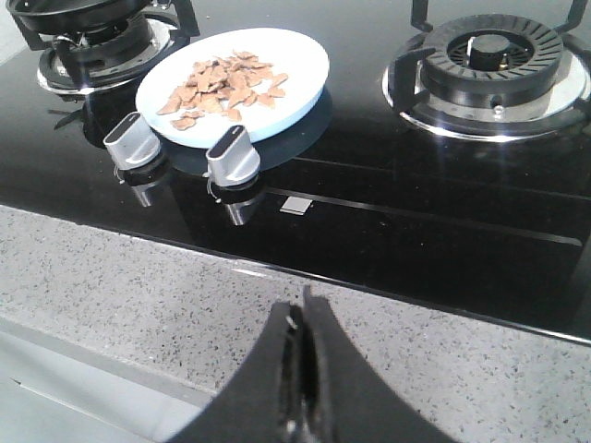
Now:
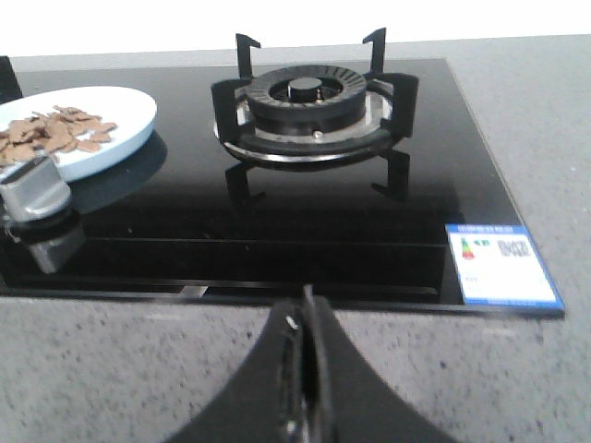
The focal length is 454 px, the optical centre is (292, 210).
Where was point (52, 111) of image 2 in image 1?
[229, 55]
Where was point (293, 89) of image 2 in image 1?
[474, 49]
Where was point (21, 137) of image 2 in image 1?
[208, 87]
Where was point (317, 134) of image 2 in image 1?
[497, 109]
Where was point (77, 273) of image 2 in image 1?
[271, 243]
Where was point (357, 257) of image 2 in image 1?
[535, 270]
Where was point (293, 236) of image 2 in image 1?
[467, 235]
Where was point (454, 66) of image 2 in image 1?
out of view
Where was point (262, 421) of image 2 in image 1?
on the gripper
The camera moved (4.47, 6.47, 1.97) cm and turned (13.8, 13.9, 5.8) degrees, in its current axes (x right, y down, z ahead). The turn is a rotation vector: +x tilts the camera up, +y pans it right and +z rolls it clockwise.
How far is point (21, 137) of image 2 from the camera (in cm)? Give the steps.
Same point in image 1: (208, 87)
Lens distortion: small
With the camera's turn undone = (208, 87) rotated by (-13.8, -13.9, -5.8) degrees = (84, 210)
Parallax in y = 210 - 137 = 73 px
Pixels from centre = 210 - 210 = 0 px
Depth = (focal length × move down - pixels from centre × move ahead) / parallax = (454 × 6.47 - 0 × 1.97) / 73 = (2937.38 - 0) / 73 = 2937.38 / 73 = 40.2 cm
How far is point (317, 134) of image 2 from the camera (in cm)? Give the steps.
Same point in image 1: (497, 109)
Lens distortion: small
With the camera's turn undone = (497, 109) rotated by (-13.8, -13.9, -5.8) degrees = (367, 211)
Parallax in y = 211 - 134 = 77 px
Pixels from centre = 211 - 210 = 1 px
Depth = (focal length × move down - pixels from centre × move ahead) / parallax = (454 × 6.47 - 1 × 1.97) / 77 = (2937.38 - 1.97) / 77 = 2935.41 / 77 = 38.1 cm
